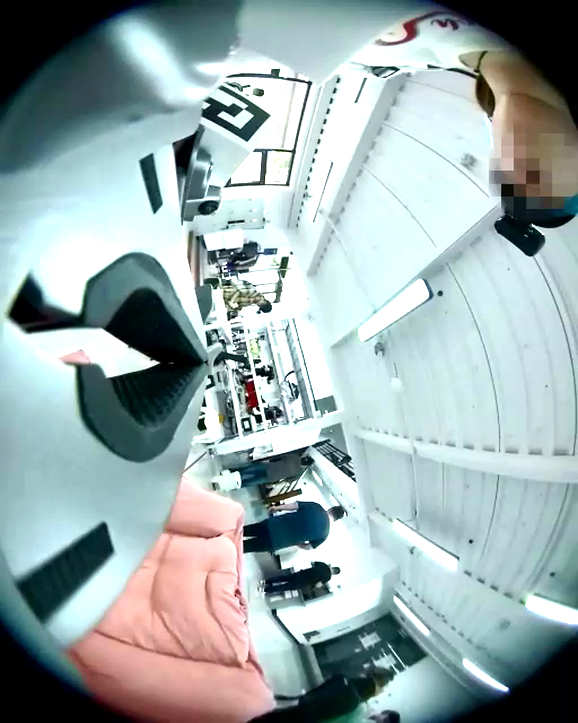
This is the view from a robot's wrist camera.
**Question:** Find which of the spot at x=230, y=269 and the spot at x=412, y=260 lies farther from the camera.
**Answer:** The spot at x=230, y=269.

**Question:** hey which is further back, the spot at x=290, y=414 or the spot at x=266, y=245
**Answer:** The spot at x=266, y=245.

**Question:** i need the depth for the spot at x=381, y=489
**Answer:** Approximately 2.78 m.

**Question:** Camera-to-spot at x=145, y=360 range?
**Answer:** Approximately 1.31 m.

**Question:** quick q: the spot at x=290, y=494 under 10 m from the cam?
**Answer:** Yep.

